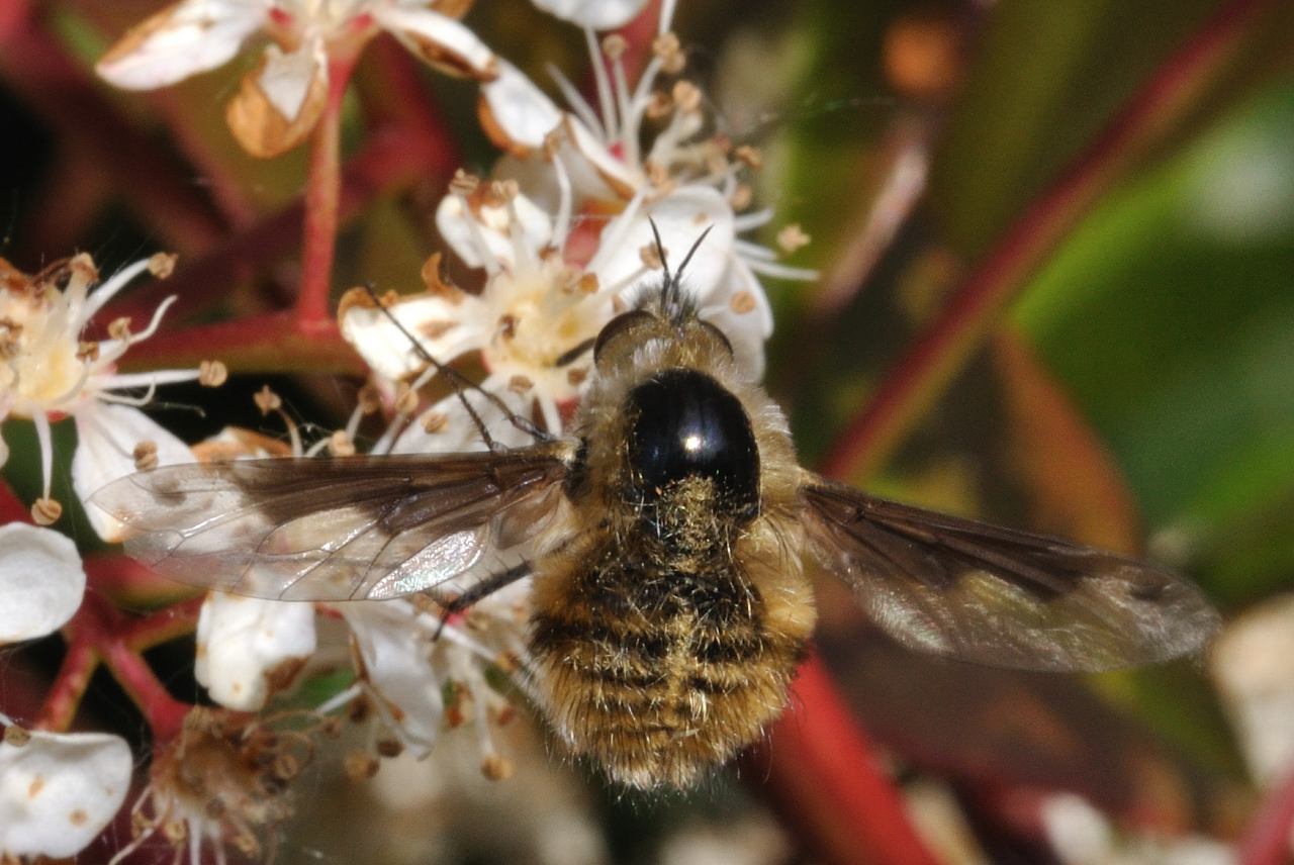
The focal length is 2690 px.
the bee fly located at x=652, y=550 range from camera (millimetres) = 53
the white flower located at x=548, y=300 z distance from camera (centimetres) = 6.2
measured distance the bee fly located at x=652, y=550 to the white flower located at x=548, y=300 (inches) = 0.4
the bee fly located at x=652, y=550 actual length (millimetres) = 23
